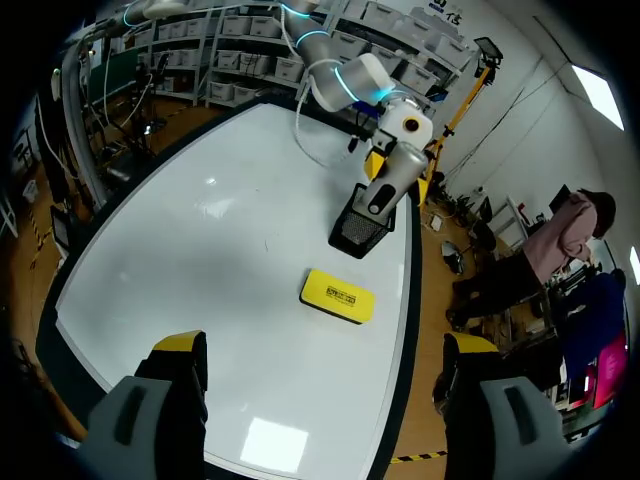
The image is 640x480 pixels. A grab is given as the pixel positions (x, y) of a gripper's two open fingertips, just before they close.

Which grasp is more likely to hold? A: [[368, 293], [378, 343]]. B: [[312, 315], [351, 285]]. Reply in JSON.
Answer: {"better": "B", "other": "slips"}

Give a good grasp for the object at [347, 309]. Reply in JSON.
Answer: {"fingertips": [[326, 324], [346, 279]]}

